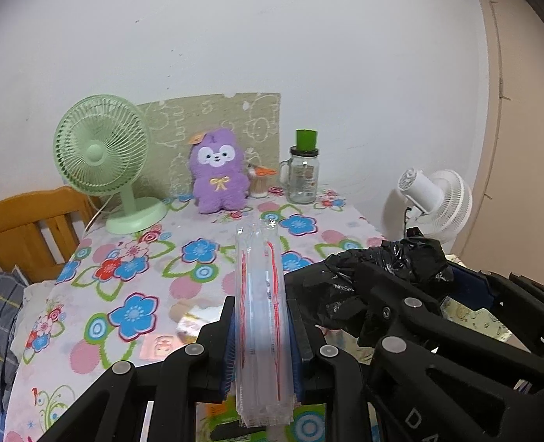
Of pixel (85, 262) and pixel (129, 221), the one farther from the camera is pixel (129, 221).
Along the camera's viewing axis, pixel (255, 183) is 628 mm out.
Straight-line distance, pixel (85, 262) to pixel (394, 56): 1054 mm.
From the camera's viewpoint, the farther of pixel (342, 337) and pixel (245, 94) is pixel (245, 94).
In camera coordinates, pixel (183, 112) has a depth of 567 mm.
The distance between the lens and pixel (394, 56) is 595 mm.
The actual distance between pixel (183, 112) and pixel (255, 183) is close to 276 mm.
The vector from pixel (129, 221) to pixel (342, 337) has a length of 508 mm.
